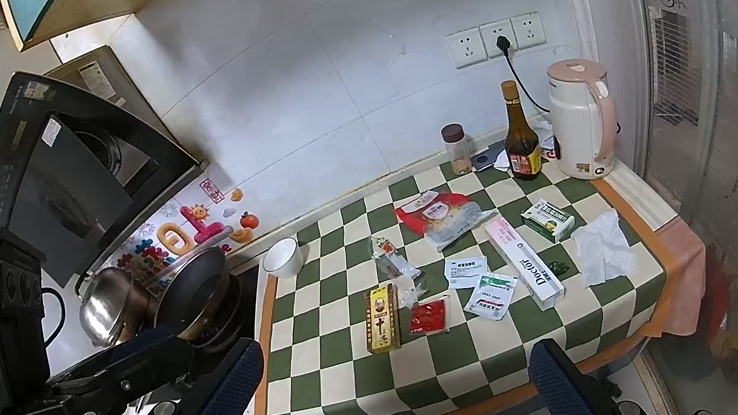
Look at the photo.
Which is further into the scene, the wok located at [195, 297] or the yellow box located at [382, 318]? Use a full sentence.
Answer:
Comparing how far the wok located at [195, 297] and the yellow box located at [382, 318] are from the camera, the farther is the wok.
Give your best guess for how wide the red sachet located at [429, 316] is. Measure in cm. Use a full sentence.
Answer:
A grasp on the red sachet located at [429, 316] requires a jaw opening of about 6.4 cm.
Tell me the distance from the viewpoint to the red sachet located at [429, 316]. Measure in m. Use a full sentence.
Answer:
In camera coordinates, the red sachet located at [429, 316] has a depth of 0.563 m.
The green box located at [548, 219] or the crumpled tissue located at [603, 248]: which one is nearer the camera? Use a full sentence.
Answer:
Of the green box located at [548, 219] and the crumpled tissue located at [603, 248], the lower depth value goes to the crumpled tissue.
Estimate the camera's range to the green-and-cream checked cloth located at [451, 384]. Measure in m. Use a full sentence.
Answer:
The range from the camera to the green-and-cream checked cloth located at [451, 384] is 0.497 m.
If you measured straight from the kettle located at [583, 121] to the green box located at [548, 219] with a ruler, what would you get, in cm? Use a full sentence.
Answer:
The Euclidean distance from the kettle located at [583, 121] to the green box located at [548, 219] measures 21.2 cm.
